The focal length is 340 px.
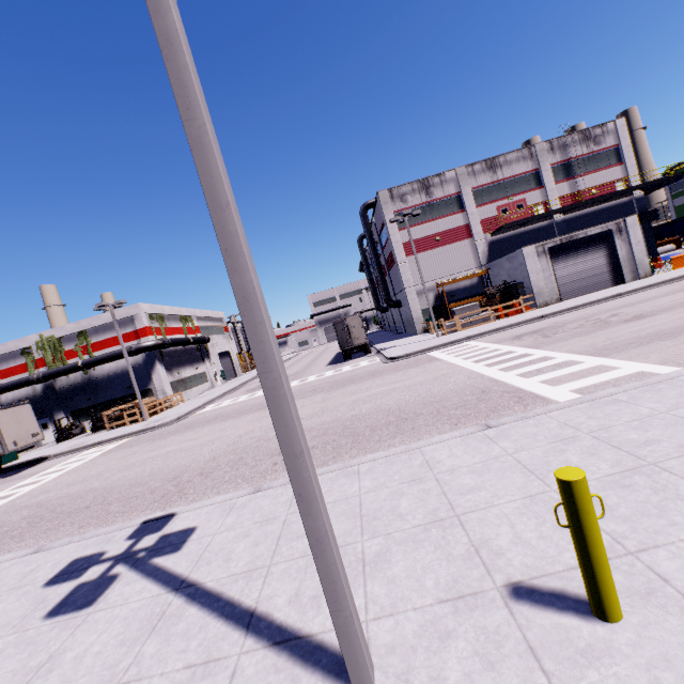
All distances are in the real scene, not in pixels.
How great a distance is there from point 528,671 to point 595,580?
85 centimetres

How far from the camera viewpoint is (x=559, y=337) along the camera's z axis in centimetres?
1523

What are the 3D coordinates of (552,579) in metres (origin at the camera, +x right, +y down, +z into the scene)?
(1.97, 2.23, 3.21)

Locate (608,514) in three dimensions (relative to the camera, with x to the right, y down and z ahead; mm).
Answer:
(2962, 1917, 3799)

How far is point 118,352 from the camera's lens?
33344mm

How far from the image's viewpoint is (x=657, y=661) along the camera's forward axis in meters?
2.36

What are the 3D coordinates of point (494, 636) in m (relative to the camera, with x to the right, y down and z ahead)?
(1.27, 2.45, 2.84)

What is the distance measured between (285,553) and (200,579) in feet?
4.04

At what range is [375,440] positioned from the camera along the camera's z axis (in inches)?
353

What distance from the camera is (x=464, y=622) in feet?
9.96

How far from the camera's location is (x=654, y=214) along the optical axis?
32.6 meters

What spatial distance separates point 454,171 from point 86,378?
4289 centimetres

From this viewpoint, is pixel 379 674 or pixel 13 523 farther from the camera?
pixel 13 523

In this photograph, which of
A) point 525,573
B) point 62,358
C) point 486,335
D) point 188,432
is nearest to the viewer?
point 525,573

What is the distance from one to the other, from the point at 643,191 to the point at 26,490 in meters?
52.2

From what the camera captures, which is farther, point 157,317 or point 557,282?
point 157,317

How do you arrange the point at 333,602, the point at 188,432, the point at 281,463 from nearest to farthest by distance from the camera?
1. the point at 333,602
2. the point at 281,463
3. the point at 188,432

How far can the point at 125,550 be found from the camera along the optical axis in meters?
6.26

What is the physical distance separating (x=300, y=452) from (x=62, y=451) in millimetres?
28918

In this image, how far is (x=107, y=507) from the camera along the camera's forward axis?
9891 millimetres

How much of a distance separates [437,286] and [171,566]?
32.7m

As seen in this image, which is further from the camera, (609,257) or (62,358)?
(62,358)

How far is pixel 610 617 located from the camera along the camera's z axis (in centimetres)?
268
